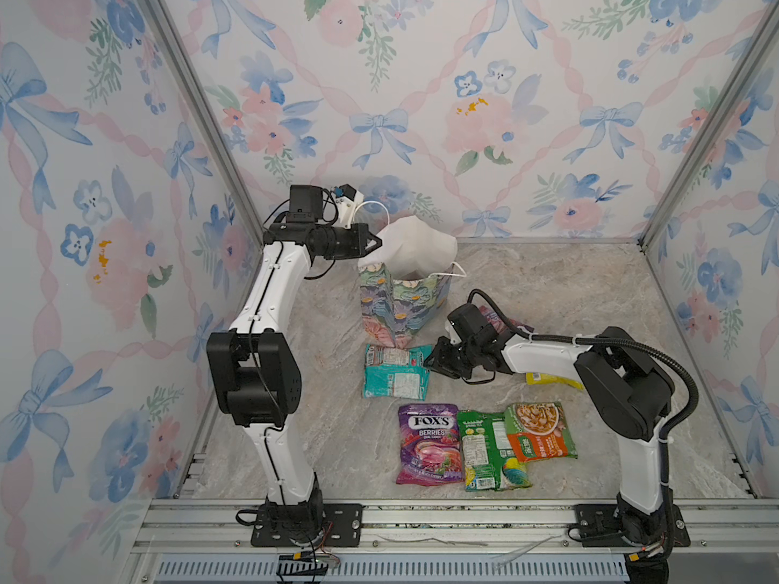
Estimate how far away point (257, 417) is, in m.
0.56
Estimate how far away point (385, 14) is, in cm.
81.1
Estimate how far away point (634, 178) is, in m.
1.10
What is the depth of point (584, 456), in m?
0.84
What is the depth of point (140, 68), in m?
0.76
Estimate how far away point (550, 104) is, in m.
0.95
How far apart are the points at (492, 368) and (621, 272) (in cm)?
64.1
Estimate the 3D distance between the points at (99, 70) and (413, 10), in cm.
56.2
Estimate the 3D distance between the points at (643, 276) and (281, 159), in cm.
104.9
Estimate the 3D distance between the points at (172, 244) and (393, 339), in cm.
51.9
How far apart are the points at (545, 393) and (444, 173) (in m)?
0.62
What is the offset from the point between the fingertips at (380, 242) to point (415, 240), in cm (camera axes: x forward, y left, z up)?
3.2, -7.7, 0.8
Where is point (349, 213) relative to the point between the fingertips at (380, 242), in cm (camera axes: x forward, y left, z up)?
-8.2, 5.1, 5.0
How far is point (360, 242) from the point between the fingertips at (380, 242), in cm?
11.2
